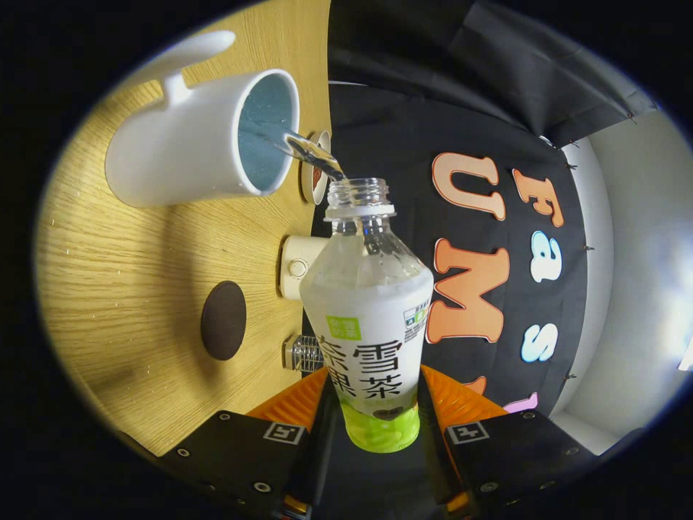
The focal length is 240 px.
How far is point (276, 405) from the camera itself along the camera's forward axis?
93mm

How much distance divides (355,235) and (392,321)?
41mm

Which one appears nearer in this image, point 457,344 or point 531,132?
point 457,344

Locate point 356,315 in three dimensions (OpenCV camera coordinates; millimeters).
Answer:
(3, 23, 82)

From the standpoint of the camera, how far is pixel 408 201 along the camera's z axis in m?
0.705

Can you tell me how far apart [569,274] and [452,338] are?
75.0cm

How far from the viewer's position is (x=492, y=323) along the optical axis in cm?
63.5

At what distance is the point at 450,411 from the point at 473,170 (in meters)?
0.933

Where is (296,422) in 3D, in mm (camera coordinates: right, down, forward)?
(-26, 80, 79)

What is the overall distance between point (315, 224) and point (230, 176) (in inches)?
22.74

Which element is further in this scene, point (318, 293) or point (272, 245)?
point (272, 245)

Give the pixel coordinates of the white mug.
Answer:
(199,144)

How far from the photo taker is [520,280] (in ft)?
2.217

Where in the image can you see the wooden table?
[127, 274]

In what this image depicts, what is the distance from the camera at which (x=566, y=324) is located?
26.89 inches

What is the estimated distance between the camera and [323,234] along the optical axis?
642 millimetres

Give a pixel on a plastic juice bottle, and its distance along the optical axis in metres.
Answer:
(369, 303), 0.080 metres

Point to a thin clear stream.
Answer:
(311, 153)

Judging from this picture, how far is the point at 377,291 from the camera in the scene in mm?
80

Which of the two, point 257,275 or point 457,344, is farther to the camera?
point 457,344

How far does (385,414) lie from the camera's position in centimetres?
10.5

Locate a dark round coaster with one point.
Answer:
(224, 320)
